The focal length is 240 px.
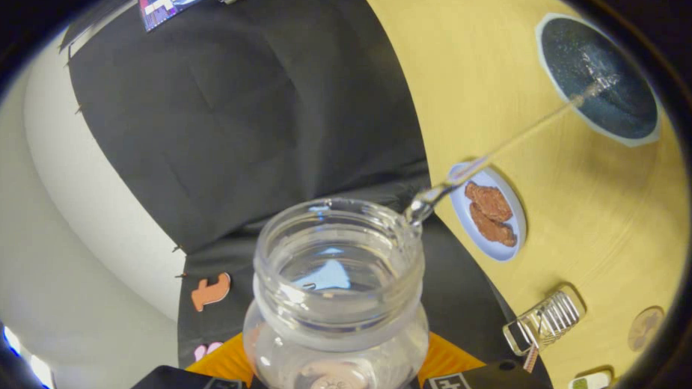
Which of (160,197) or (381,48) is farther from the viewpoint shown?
(160,197)

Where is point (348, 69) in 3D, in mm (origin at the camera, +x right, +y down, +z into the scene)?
(9, -426, 635)

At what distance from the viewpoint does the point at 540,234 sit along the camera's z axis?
10.65 inches

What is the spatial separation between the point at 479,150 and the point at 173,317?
11.768 feet

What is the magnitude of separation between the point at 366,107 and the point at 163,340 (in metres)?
3.440

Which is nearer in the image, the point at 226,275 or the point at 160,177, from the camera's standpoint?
the point at 160,177

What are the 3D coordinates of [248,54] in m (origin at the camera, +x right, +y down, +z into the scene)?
(-0.251, -0.446, 0.519)

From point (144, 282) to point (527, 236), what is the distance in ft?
9.289

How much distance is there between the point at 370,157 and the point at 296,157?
0.900 feet

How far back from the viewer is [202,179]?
83.0cm

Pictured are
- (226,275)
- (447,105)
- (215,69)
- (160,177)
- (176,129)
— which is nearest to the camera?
(447,105)

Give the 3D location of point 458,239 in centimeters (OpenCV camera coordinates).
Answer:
(32.4, 13.9, 63.8)

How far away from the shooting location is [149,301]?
195.0cm

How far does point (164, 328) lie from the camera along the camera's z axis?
196.6 cm

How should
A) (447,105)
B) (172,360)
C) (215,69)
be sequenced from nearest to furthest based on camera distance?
(447,105) → (215,69) → (172,360)

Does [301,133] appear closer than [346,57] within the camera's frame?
No

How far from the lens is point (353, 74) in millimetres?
652

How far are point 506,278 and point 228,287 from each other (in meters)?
1.097

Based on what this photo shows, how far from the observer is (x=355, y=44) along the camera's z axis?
1.862ft

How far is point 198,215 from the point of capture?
3.187ft

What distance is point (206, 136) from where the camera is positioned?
0.694 m

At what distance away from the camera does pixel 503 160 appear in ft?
0.977

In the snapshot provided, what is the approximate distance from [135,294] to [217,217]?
233.0 cm
